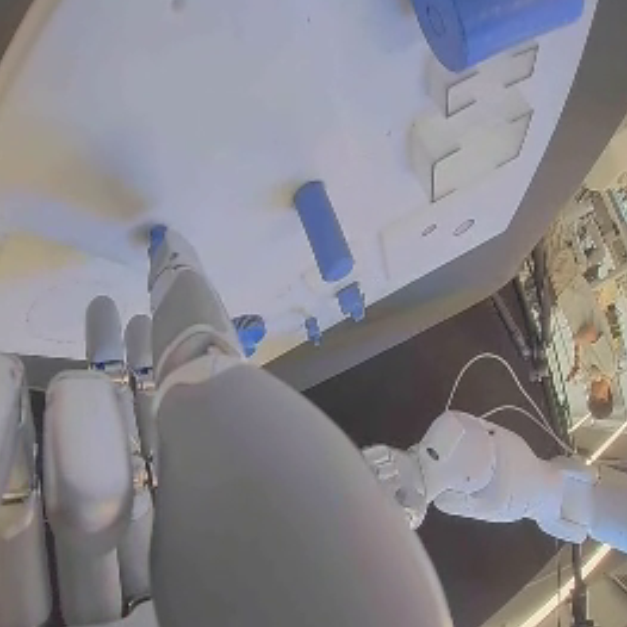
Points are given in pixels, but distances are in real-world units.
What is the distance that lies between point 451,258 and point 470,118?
0.246 metres

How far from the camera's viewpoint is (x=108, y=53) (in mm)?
75

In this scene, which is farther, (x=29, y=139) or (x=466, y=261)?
(x=466, y=261)

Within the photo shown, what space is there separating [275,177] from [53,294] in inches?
5.15

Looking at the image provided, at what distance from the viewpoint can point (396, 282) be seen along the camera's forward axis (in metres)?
0.379

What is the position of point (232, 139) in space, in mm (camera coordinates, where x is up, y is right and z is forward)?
(60, -31, 128)

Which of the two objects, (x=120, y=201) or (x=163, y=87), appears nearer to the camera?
(x=163, y=87)

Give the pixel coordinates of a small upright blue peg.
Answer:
(156, 239)

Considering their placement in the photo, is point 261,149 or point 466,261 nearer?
point 261,149

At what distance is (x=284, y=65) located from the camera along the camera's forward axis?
0.111 meters

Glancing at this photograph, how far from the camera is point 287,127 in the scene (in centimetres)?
13.7

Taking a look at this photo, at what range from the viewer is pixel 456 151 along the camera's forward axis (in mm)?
164

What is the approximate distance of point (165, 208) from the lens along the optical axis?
0.456ft

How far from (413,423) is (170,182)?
2.566ft

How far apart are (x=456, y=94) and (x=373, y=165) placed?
0.058 meters

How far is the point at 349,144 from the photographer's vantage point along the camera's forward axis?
6.39 inches

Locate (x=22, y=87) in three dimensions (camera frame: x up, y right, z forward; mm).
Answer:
(61, -79, 63)

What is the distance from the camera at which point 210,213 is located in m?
0.157
